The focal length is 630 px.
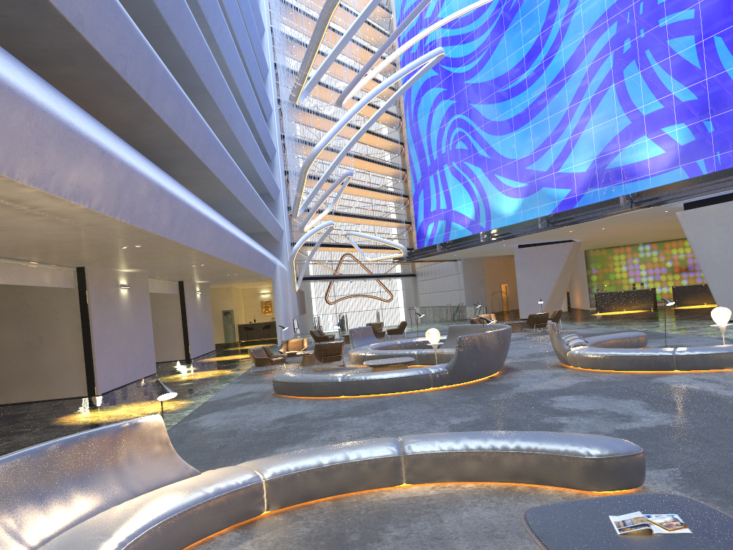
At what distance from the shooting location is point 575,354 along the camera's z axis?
13197 millimetres

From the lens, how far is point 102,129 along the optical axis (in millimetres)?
9567

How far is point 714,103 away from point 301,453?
20.4 meters

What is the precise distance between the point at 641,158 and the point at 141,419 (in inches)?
901

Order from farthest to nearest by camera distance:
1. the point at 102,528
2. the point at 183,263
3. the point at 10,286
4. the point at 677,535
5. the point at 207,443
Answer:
the point at 183,263 > the point at 10,286 > the point at 207,443 > the point at 102,528 > the point at 677,535

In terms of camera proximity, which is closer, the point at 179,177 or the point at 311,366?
the point at 311,366

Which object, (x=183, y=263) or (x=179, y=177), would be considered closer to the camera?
(x=183, y=263)

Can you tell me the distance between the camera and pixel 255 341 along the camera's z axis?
37.9 m

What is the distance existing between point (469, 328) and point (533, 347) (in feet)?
11.4

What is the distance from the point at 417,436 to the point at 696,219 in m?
19.2

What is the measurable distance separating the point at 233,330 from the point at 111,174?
31119 mm

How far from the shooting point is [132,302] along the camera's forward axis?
66.5 feet

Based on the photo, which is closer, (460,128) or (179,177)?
(179,177)

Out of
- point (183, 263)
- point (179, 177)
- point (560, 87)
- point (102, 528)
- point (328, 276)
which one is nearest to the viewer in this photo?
point (102, 528)

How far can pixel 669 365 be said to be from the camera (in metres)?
11.6

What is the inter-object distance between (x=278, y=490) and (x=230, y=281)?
90.9ft

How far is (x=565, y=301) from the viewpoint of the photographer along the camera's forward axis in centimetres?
3986

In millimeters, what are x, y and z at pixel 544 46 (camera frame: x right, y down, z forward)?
(8031, -11272, 28643)

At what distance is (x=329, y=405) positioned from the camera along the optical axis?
11.6 meters

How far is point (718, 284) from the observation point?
21.6 m

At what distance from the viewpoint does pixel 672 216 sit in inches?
1029

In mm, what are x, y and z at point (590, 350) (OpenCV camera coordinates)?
(4568, 1096, 12914)

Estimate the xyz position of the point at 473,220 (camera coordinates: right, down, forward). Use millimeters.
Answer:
(6044, -4317, 35832)
